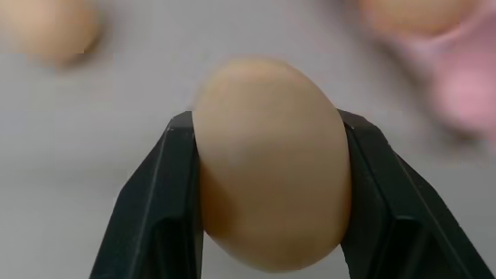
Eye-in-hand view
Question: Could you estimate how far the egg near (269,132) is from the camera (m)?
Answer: 0.070 m.

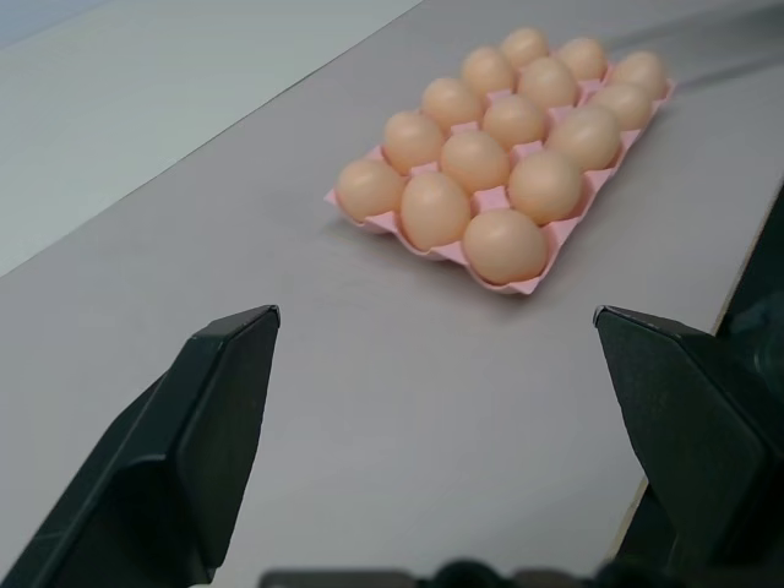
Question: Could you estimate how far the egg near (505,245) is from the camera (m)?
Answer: 0.235 m.

